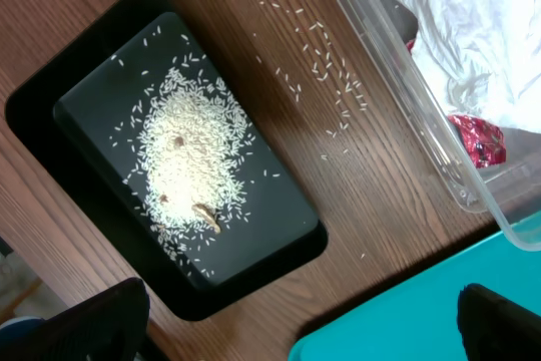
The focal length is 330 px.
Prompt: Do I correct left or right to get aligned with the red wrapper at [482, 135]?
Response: right

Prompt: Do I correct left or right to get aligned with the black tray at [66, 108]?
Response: left

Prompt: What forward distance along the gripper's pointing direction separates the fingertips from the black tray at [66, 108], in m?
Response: 0.245 m

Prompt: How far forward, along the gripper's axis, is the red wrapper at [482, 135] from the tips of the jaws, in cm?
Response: 20.1 cm

